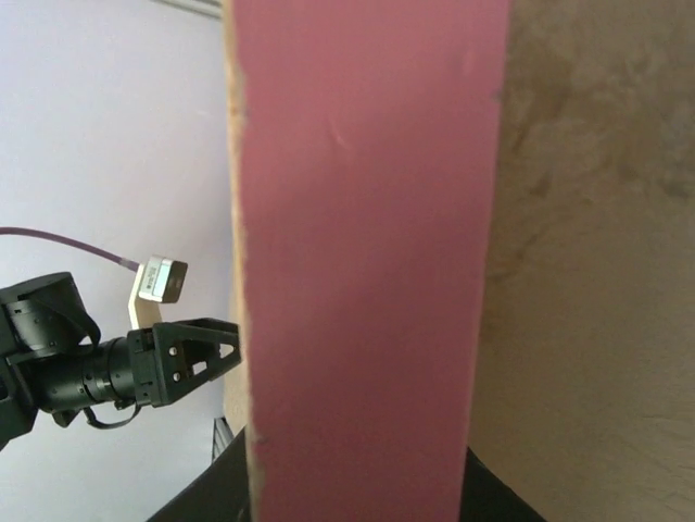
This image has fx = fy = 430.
(1) Checking: how far is the spot at pixel (227, 243) from my camera right now?
Solution: 30.0 inches
(2) Checking: how far is the spot at pixel (77, 377) from my camera right now?
Solution: 14.8 inches
(3) Checking: how far is the spot at pixel (22, 23) from my camera right now?
Solution: 23.0 inches
(4) Checking: how far is the spot at pixel (95, 27) from my camera right now?
Solution: 24.6 inches
(5) Checking: how far is the spot at pixel (539, 39) from my camera right now?
Solution: 7.4 inches
(6) Checking: how far is the spot at pixel (592, 61) from my camera right now?
Solution: 6.6 inches
(7) What distance separates the spot at pixel (160, 475) from the camera?
Solution: 30.4 inches
